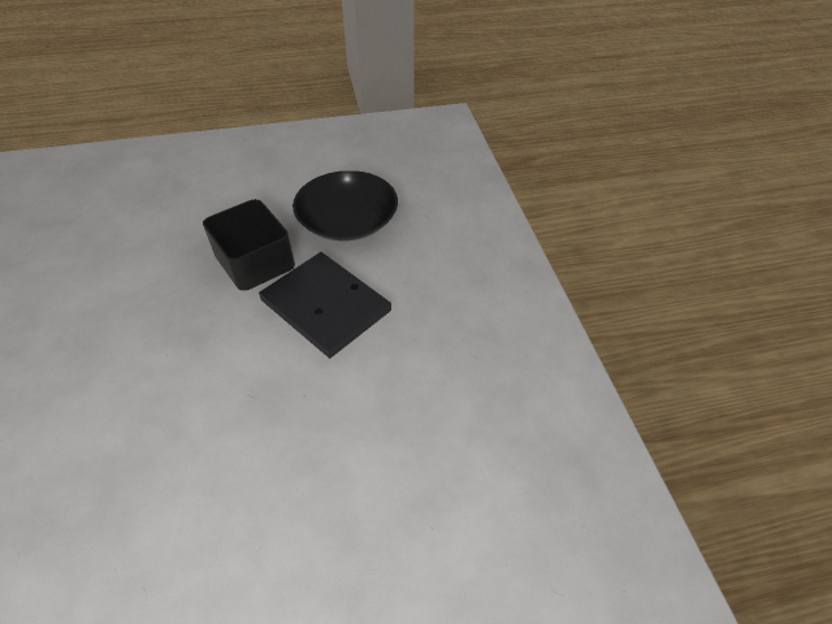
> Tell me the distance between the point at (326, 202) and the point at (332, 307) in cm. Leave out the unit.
15.5
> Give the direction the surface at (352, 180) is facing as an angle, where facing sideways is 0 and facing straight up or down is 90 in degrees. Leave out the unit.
36
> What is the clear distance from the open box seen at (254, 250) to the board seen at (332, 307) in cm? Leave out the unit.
1.1
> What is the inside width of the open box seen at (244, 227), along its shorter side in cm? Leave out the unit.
5.6
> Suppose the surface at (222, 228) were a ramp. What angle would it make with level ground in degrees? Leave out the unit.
90
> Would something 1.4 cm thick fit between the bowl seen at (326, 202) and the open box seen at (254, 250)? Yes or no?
yes
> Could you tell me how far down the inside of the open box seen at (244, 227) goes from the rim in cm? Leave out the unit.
3.9
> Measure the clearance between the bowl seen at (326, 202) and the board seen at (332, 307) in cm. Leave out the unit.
1.4
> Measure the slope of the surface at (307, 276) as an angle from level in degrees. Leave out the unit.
0
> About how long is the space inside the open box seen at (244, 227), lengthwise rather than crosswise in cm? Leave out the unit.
6.6
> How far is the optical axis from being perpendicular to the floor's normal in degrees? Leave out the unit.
50
